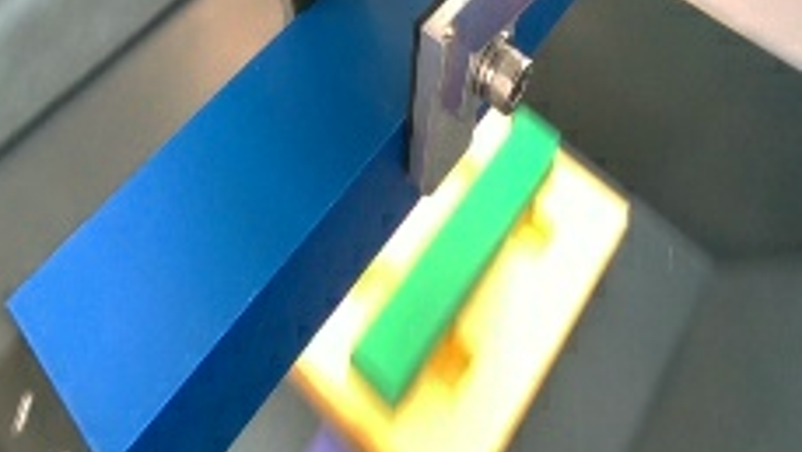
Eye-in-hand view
the green bar length estimate: 20.3 cm
